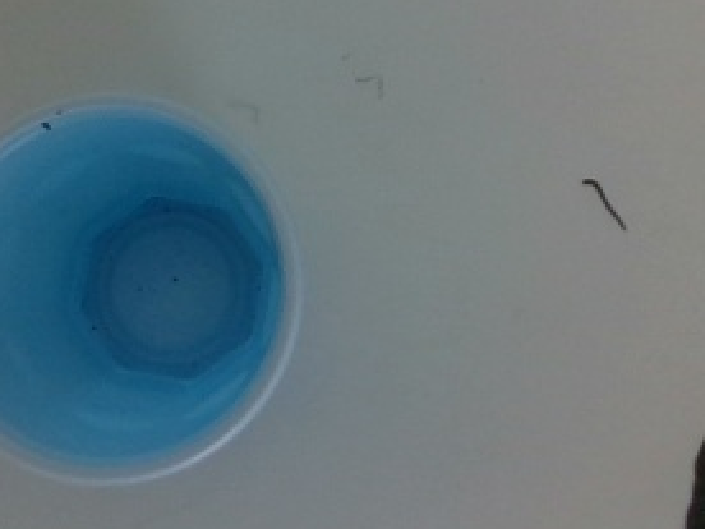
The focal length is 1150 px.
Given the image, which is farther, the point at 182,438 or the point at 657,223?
the point at 657,223

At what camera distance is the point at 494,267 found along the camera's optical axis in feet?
0.96

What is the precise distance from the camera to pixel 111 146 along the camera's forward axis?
23.9 cm

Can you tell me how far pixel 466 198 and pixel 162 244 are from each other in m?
0.08

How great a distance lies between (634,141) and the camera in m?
0.30

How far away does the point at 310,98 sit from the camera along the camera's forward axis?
29.6 centimetres

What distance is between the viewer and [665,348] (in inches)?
11.50

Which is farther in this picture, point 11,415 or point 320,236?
point 320,236

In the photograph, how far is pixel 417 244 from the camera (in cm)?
29.4

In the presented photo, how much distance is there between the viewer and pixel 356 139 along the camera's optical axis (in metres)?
0.30

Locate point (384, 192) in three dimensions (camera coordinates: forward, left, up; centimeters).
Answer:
(29.5, -0.8, 1.8)

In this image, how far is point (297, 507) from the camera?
0.947ft

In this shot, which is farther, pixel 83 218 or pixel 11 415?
pixel 83 218

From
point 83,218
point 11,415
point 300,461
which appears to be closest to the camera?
point 11,415

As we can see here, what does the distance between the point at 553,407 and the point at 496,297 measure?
30mm

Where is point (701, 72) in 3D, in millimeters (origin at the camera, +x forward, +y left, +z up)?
(298, -87, 48)

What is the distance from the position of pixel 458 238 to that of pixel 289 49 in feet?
0.21

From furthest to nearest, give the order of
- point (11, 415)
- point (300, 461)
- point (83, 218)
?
point (300, 461) > point (83, 218) > point (11, 415)

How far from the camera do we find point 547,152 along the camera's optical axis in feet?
0.97

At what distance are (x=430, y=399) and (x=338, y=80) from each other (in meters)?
0.08

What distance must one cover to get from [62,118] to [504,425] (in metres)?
0.14

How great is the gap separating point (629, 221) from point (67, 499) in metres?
0.16

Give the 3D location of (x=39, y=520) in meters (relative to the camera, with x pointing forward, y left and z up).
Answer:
(0.287, 0.078, -0.064)
